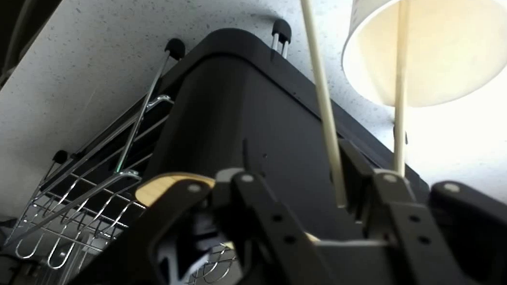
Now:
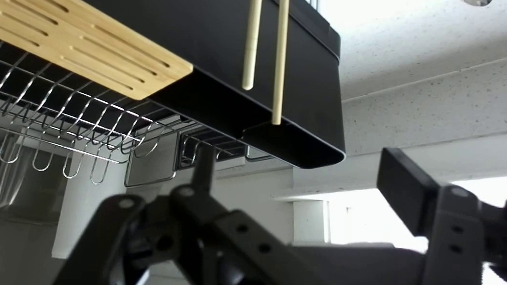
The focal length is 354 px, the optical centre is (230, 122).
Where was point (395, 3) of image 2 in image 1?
[477, 152]
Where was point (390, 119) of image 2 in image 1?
hidden
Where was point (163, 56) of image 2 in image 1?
hidden
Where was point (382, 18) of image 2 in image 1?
[463, 163]
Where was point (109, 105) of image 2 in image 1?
hidden
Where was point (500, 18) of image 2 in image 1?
out of view
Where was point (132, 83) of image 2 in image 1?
hidden
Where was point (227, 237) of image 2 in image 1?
on the gripper
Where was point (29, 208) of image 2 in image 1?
out of view
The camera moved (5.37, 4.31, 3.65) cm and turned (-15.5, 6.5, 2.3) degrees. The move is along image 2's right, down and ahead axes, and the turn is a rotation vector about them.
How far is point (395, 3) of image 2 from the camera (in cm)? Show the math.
In image 1: (477, 152)
Lens distortion: small
Corrected for the turn = (477, 152) rotated by (15.5, -6.5, -2.3) degrees = (424, 48)
Parallax in y = 48 - 3 = 45 px
Pixels from centre = 48 - 122 = -74 px
Depth = (focal length * move down - pixels from centre * move ahead) / parallax = (354 * 4.31 - (-74) * 3.65) / 45 = (1525.74 - (-270.1)) / 45 = 1795.84 / 45 = 39.9 cm
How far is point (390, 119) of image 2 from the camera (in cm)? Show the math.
In image 1: hidden, so can't triangulate
Depth: about 56.1 cm
